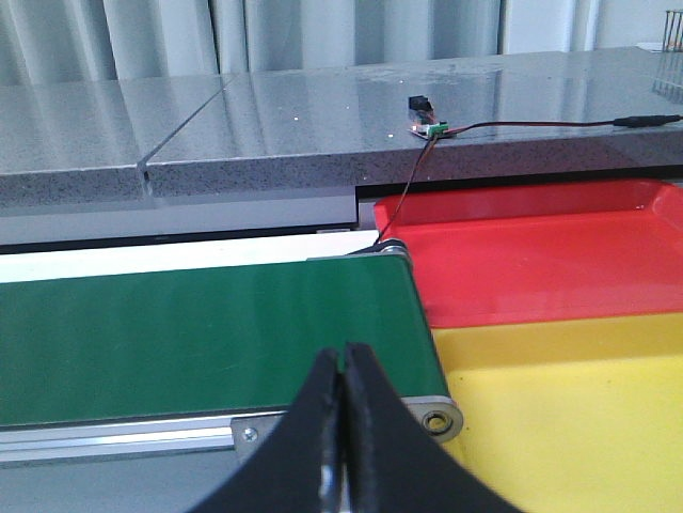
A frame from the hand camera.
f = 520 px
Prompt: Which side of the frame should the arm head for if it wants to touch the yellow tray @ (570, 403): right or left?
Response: Right

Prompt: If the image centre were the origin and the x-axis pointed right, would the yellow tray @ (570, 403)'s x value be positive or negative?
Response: Positive

